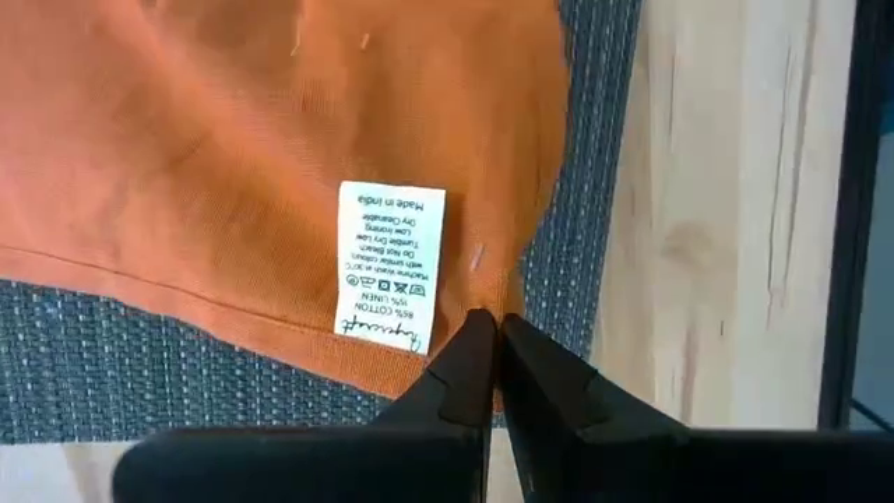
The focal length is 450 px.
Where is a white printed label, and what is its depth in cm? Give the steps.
Position in the image: (390, 261)
Edge pixels: (378, 343), (393, 184)
Apparent size = sqrt((393 - 378)^2 + (343 - 184)^2) = 160 px
Actual size ≈ 5.7 cm
Depth = focal length * actual size / apparent size = 450 * 5.7 / 160 = 16.0 cm
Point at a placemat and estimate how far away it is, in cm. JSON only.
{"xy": [126, 370], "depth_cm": 18.3}
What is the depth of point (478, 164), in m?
0.15
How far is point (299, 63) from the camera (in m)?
0.16
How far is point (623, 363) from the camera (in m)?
0.22
